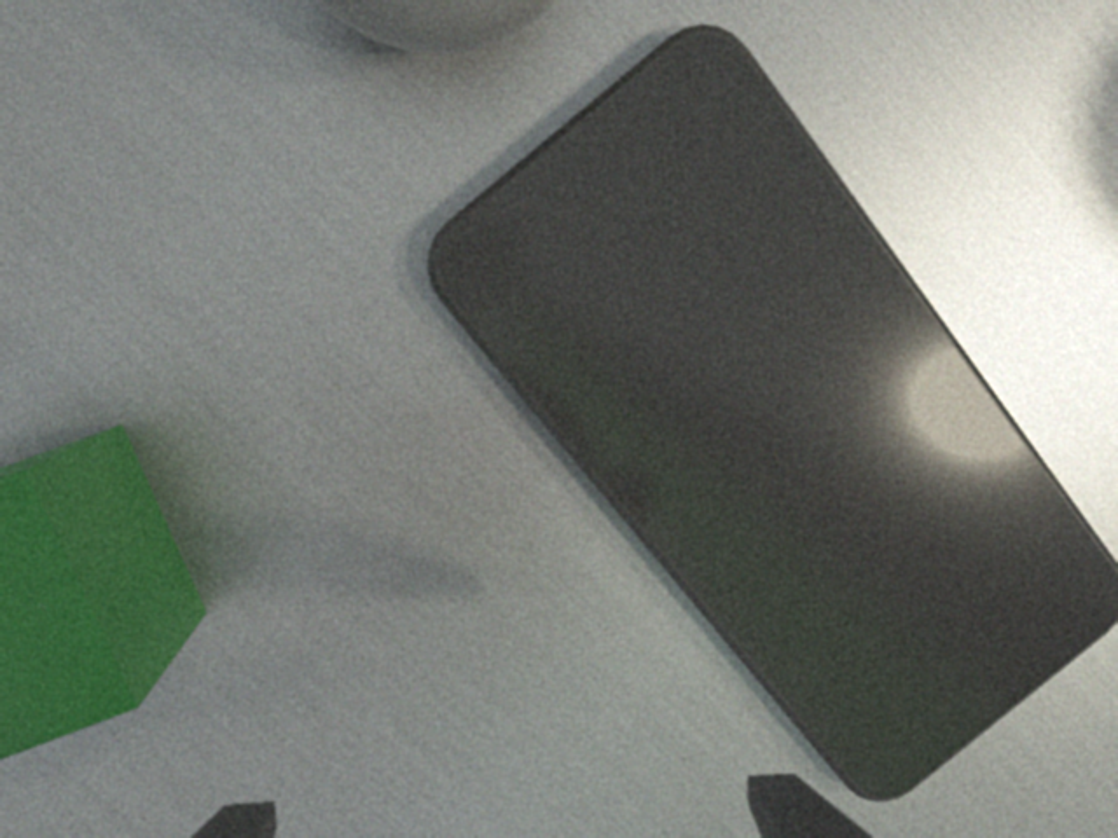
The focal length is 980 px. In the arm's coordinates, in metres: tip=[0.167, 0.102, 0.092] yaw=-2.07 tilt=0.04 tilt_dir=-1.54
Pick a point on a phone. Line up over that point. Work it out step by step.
Phone: at (779, 412)
Where the gripper would land: (496, 628)
Error right in the picture ~ 0.054 m
Error up in the picture ~ 0.042 m
Picture right, in the arm's axes = (cos(yaw), sin(yaw)) = (cos(-2.07), sin(-2.07)) = (-0.479, -0.878)
Picture up, in the arm's axes = (-sin(yaw), cos(yaw)) = (0.878, -0.479)
Move = error right * picture right + error up * picture up = 0.054 * (-0.479, -0.878) + 0.042 * (0.878, -0.479) = (0.011, -0.068) m
Goal = tip + move = (0.167, 0.102) + (0.011, -0.068) = (0.178, 0.034) m
Length of the move = sqrt(0.011**2 + (-0.068)**2) = 0.069 m
Lined up already (within 0.02 m)? 0.069 >= 0.02, so no
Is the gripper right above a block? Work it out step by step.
Block: at (84, 590)
Where the gripper would land: (496, 628)
Error right in the picture ~ -0.061 m
Error up in the picture ~ 0.025 m
Picture right, in the arm's axes = (cos(yaw), sin(yaw)) = (cos(-2.07), sin(-2.07)) = (-0.479, -0.878)
Picture up, in the arm's axes = (-sin(yaw), cos(yaw)) = (0.878, -0.479)
Move = error right * picture right + error up * picture up = -0.061 * (-0.479, -0.878) + 0.025 * (0.878, -0.479) = (0.051, 0.042) m
Goal = tip + move = (0.167, 0.102) + (0.051, 0.042) = (0.218, 0.144) m
Length of the move = sqrt(0.051**2 + 0.042**2) = 0.066 m
Lined up (within 0.02 m)? 0.066 >= 0.02, so no
